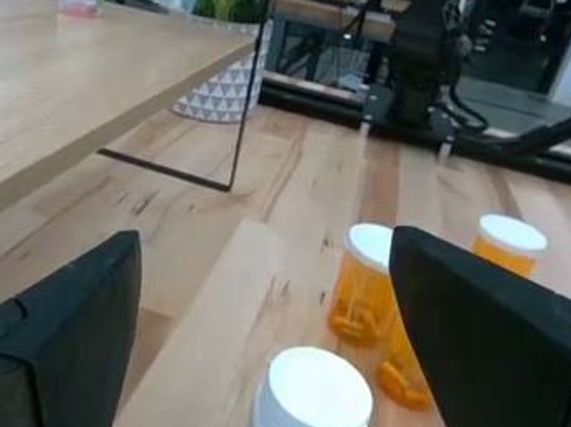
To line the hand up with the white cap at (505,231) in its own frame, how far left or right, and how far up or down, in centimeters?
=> Move 19.4 cm to the right and 12.0 cm down.
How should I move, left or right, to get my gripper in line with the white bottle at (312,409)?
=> From what I can see, right.
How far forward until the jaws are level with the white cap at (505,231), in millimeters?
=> 241 mm along the approach axis.
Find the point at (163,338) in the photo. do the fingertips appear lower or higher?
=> The fingertips are higher in the photo.
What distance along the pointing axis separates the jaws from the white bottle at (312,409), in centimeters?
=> Approximately 4.7 cm.
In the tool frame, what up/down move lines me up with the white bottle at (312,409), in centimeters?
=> Go 8.8 cm down.
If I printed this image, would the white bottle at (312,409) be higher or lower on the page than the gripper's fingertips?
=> In the image, the white bottle at (312,409) appears lower than the gripper's fingertips.
